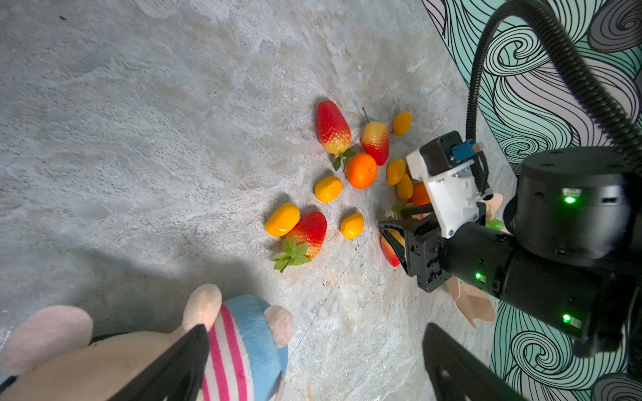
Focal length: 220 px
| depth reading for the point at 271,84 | 242 millimeters. |
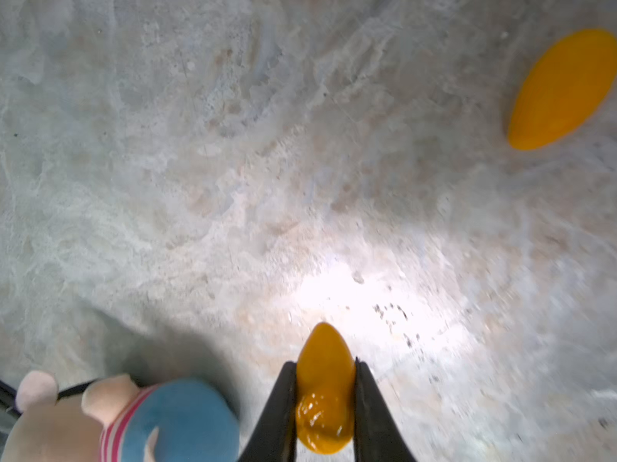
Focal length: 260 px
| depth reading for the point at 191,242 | 188 millimeters. |
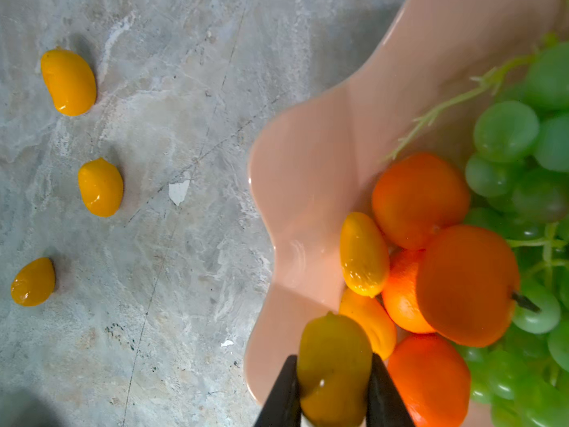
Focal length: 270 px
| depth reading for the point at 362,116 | 113 millimeters. |
